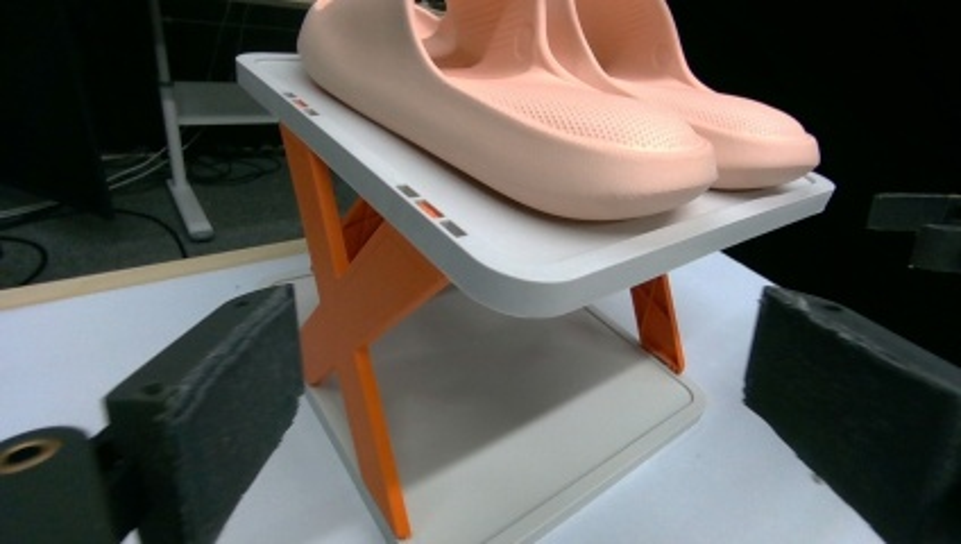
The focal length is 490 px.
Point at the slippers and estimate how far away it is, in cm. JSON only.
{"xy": [511, 125], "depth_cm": 16.6}
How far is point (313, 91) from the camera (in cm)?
24.7
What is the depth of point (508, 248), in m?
0.147
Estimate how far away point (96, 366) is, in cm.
29.1
